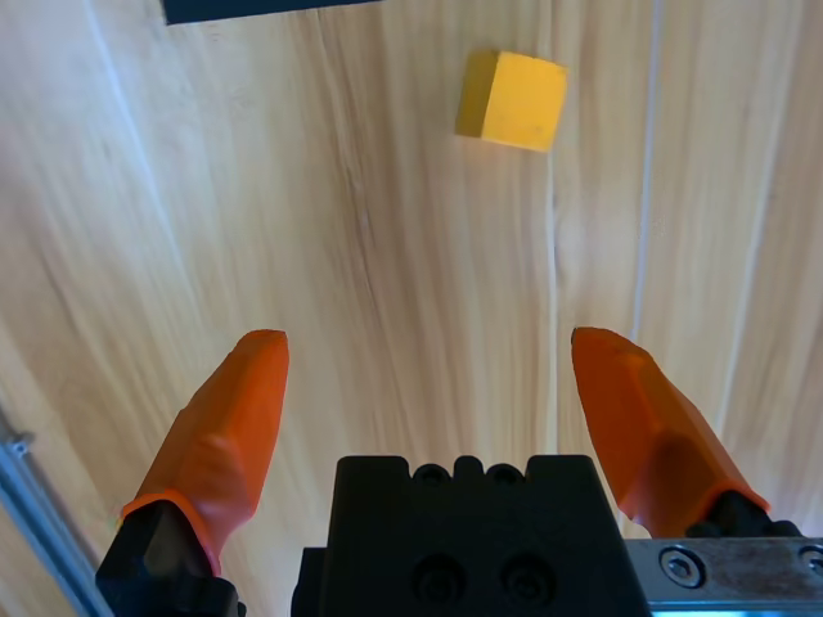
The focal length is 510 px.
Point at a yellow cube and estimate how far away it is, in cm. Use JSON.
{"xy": [512, 102], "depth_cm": 24.0}
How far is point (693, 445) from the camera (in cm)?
9.9
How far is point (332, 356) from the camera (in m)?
0.312
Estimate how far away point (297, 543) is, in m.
0.365
